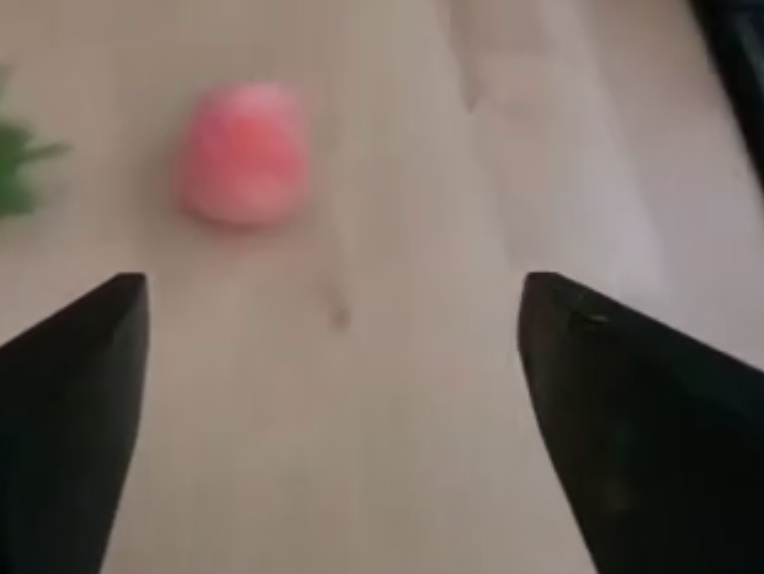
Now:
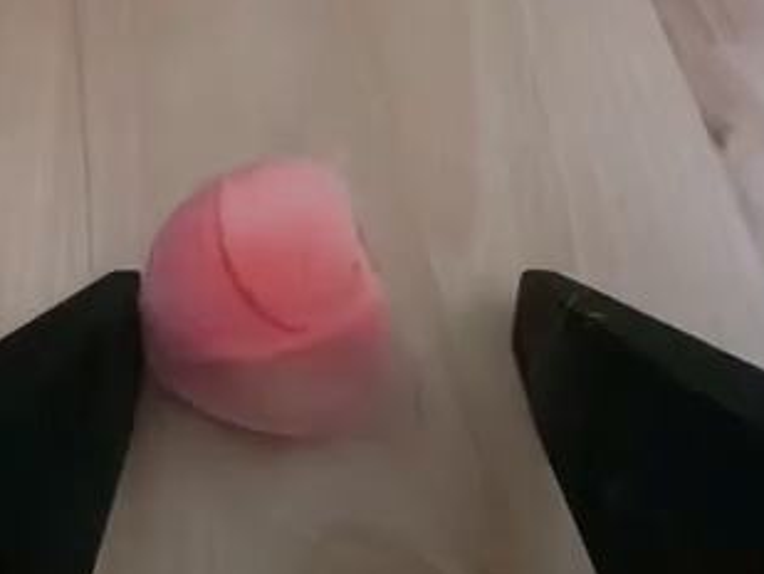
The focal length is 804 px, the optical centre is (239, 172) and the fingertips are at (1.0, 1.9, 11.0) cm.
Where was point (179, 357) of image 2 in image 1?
[190, 183]
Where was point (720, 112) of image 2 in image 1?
[474, 91]
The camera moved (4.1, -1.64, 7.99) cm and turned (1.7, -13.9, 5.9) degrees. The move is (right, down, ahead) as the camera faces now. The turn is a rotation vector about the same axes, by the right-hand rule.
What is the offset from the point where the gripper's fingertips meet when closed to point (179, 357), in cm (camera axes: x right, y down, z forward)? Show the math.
Match in image 1: (190, 183)
Lens distortion: small
Corrected for the turn = (190, 183) rotated by (-1.7, 13.9, -5.9) degrees = (389, 202)
Disparity in x = 389 − 179 = 210 px
Pixels from centre = 389 − 239 = 150 px
Depth = (focal length × move right − pixels from centre × move ahead) / disparity = (804 × 4.1 − 150 × 7.99) / 210 = (3296.4 − 1198.5) / 210 = 2097.9 / 210 = 10.0 cm
Right of the camera = (x − centre x) × depth / focal length = (179 − 239) × 10.0 / 804 = -0.7 cm
Down from the camera = (y − centre y) × depth / focal length = (357 − 172) × 10.0 / 804 = 2.3 cm
From the fingertips = (right, down, depth) − fingertips = (-0.7, 2.3, 10.0) − (1.0, 1.9, 11.0) = (-1.7, 0.4, -1.0) cm
If I closed now, would that point be between the fingertips? yes
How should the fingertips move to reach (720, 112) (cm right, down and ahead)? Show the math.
Match in image 1: (474, 91)
Lens distortion: small
Corrected for the turn = (474, 91) rotated by (-1.7, 13.9, -5.9) degrees = (695, 71)
Disparity in y = 71 − 112 = -41 px
Pixels from centre = 71 − 172 = -101 px
Depth = (focal length × move down − pixels from centre × move ahead) / disparity = (804 × (-1.64) − (-101) × 7.99) / (-41) = (-1318.56 − (-806.99)) / (-41) = -511.57 / (-41) = 12.5 cm
Right of the camera = (x − centre x) × depth / focal length = (720 − 239) × 12.5 / 804 = 7.5 cm
Down from the camera = (y − centre y) × depth / focal length = (112 − 172) × 12.5 / 804 = -0.9 cm
From the fingertips = (right, down, depth) − fingertips = (7.5, -0.9, 12.5) − (1.0, 1.9, 11.0) = (6.5, -2.8, 1.5) cm
If I closed now, would that point be between the fingertips? no
